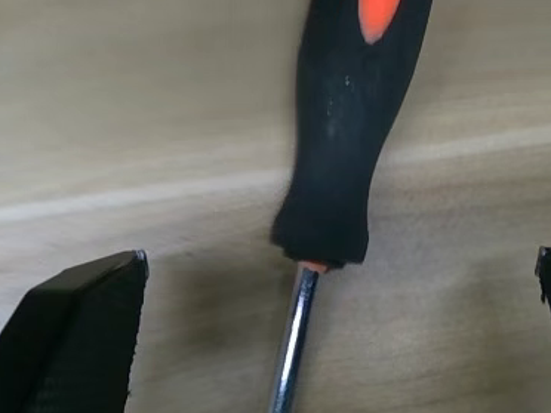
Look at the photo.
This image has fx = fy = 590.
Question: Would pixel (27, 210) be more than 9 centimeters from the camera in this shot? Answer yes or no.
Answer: yes

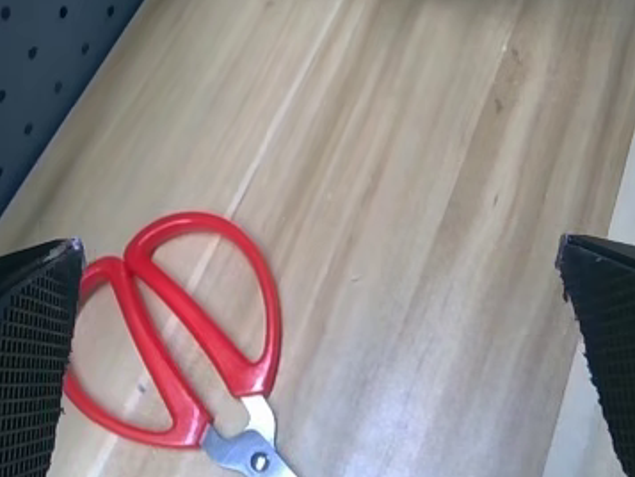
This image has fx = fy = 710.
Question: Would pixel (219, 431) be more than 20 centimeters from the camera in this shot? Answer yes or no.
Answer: yes

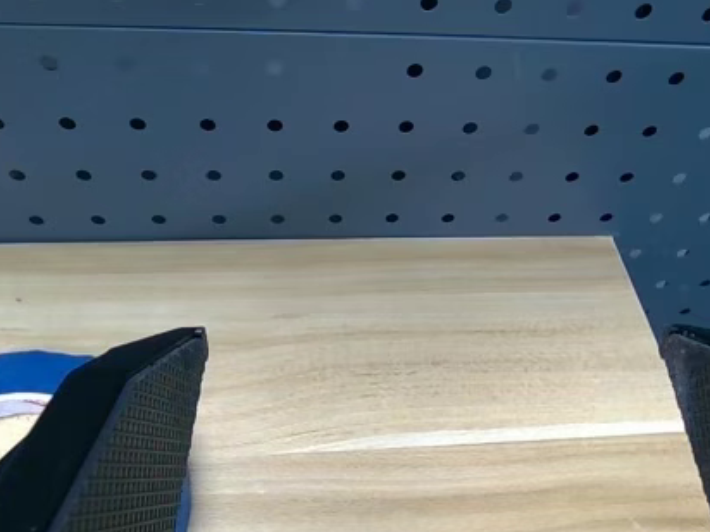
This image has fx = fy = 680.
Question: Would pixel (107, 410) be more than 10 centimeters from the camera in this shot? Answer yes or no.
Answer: no

